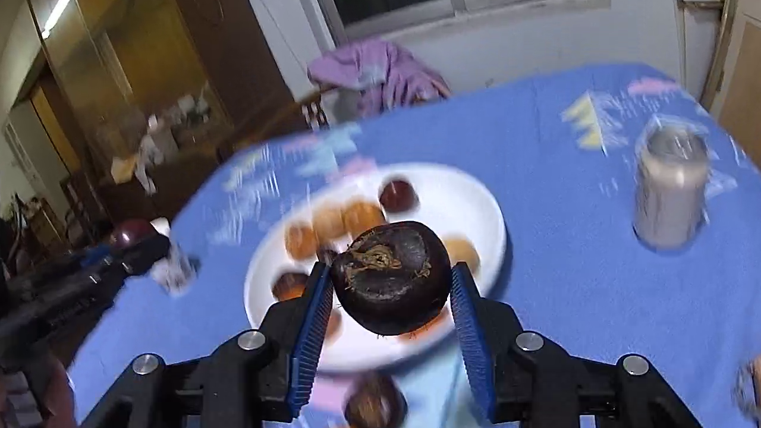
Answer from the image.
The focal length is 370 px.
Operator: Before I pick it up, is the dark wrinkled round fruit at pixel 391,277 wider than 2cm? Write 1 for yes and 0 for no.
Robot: 1
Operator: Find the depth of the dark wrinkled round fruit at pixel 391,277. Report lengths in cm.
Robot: approx. 12cm
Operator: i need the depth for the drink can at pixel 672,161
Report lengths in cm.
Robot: approx. 21cm
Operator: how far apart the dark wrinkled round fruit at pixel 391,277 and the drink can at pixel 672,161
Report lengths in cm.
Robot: approx. 23cm
